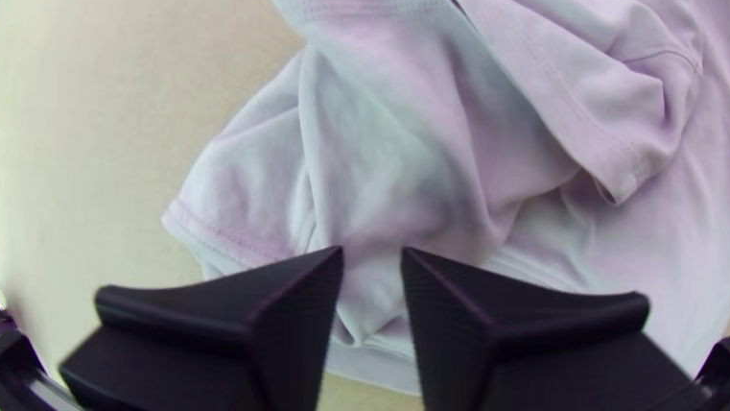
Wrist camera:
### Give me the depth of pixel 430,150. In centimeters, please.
Looks like 9.7 cm.

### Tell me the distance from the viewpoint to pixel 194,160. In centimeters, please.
Depth: 14.3 cm.

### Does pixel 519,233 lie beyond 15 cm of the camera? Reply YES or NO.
NO

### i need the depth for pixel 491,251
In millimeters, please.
Looks like 114 mm.

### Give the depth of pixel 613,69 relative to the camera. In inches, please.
It's about 3.3 in away.

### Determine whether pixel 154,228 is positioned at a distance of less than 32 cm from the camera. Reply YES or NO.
YES

